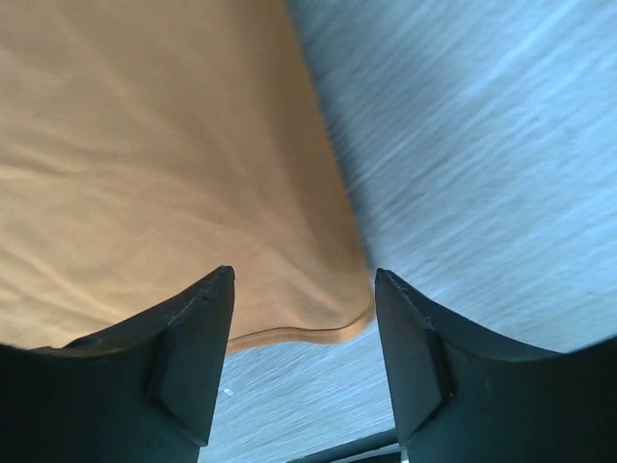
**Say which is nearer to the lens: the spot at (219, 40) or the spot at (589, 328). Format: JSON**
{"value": "spot at (219, 40)"}

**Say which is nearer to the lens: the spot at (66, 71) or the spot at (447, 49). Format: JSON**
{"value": "spot at (447, 49)"}

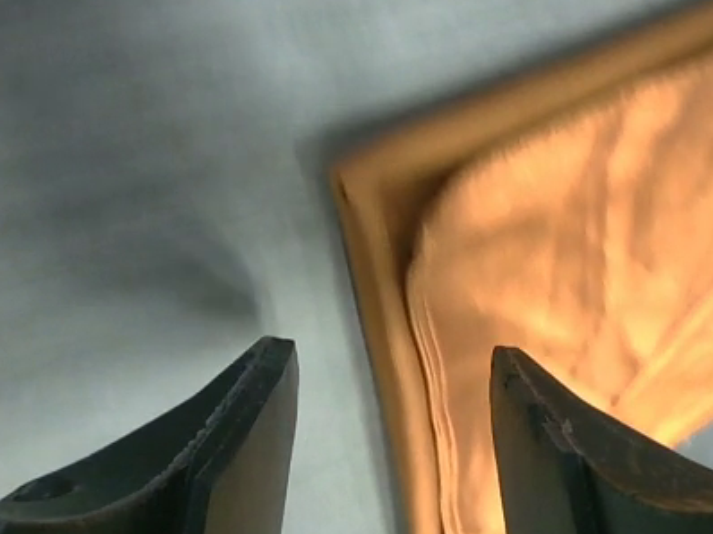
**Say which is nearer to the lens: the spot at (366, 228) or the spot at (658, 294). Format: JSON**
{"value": "spot at (366, 228)"}

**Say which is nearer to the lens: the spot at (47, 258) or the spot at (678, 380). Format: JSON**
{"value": "spot at (47, 258)"}

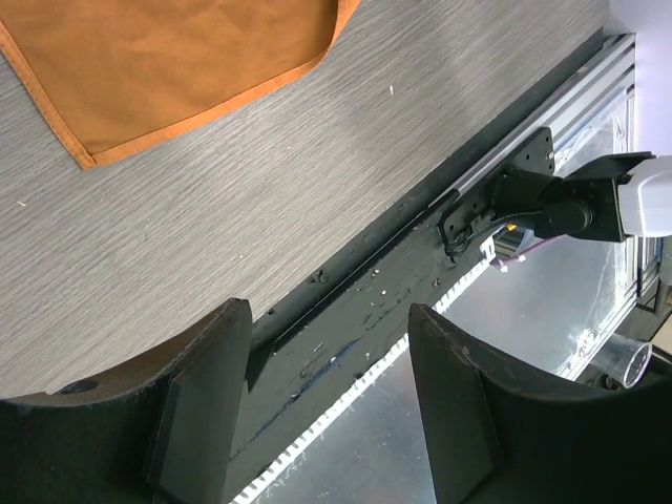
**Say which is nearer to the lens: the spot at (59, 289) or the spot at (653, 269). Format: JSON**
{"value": "spot at (59, 289)"}

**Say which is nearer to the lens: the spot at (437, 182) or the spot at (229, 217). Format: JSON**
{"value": "spot at (229, 217)"}

